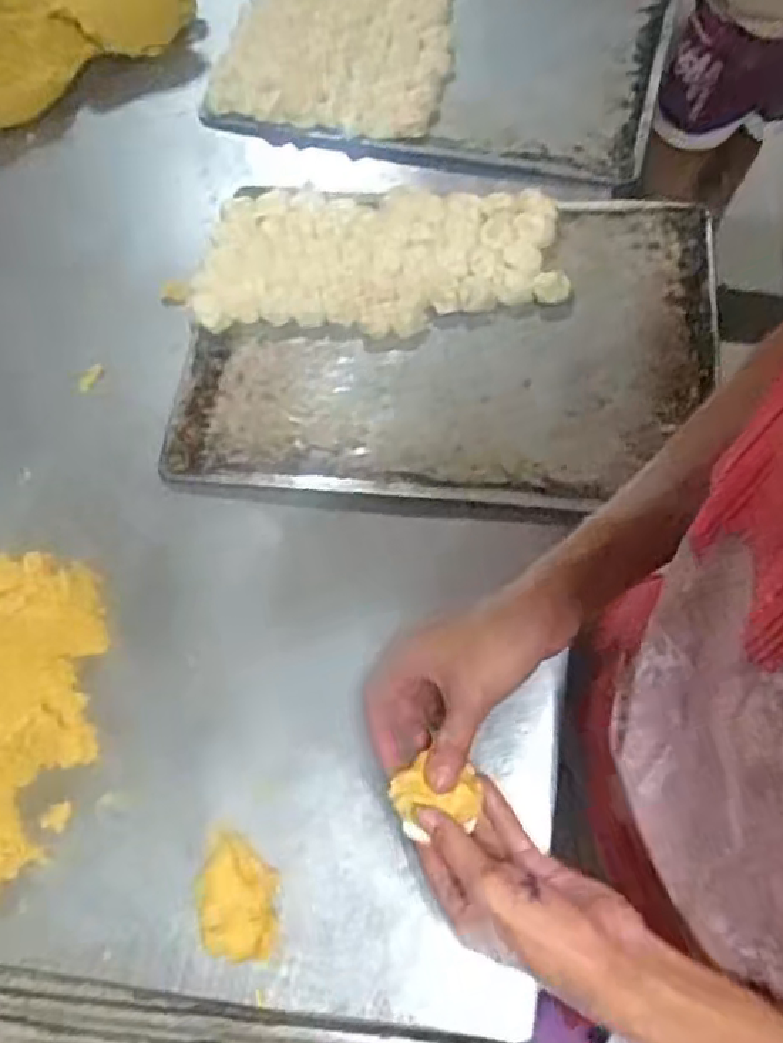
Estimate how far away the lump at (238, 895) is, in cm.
56.3
